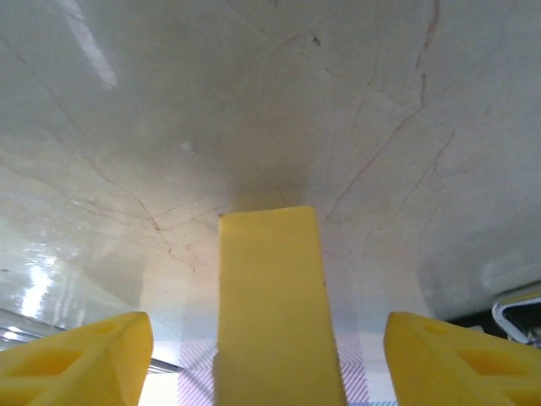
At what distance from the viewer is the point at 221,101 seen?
0.255ft

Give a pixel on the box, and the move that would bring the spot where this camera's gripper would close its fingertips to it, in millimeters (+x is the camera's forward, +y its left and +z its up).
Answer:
(275, 304), offset (0, -2, 7)

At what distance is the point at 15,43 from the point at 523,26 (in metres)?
0.098

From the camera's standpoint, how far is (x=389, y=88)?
76 millimetres

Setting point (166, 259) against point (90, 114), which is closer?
point (90, 114)

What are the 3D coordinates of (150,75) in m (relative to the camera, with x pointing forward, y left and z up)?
(0.071, 0.025, 0.027)

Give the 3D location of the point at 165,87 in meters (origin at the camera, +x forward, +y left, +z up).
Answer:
(0.074, 0.022, 0.026)

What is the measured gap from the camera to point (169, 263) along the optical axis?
0.167m

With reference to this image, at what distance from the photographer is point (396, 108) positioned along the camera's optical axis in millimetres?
81

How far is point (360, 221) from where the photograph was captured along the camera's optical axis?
0.133m

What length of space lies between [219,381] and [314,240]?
46mm

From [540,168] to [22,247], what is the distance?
20.2cm

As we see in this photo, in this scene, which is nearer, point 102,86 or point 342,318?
point 102,86

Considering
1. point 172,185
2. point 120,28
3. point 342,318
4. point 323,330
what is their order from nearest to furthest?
point 120,28 → point 323,330 → point 172,185 → point 342,318

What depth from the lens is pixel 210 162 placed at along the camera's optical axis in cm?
9.8

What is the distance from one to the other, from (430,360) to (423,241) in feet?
0.303

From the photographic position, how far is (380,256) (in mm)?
168

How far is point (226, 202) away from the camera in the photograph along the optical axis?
0.385 ft
